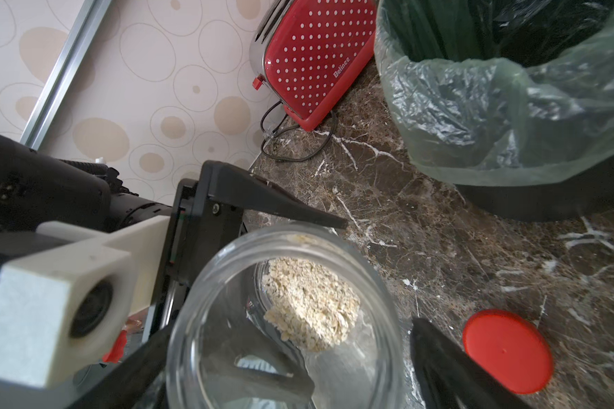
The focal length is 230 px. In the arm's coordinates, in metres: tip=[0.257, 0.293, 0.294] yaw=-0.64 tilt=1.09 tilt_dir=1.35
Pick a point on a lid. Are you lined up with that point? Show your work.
Lid: at (506, 346)
Where the gripper would land if it went straight down: (437, 332)
Gap right in the image ≈ 0.064 m
Gap up in the image ≈ -0.011 m
Image right, in the arm's axes = (cos(yaw), sin(yaw)) = (cos(-0.64), sin(-0.64)) = (0.802, -0.597)
Image up, in the arm's axes = (-sin(yaw), cos(yaw)) = (0.597, 0.802)
Move = gap right · image right + gap up · image up = 0.064 · (0.802, -0.597) + (-0.011) · (0.597, 0.802) = (0.045, -0.047) m
Target = tip + move = (0.257, 0.293) + (0.045, -0.047) = (0.302, 0.246) m
Distance to move = √(0.045² + (-0.047)²) = 0.065 m
Lined up (within 0.02 m)? 0.065 ≥ 0.02, so no
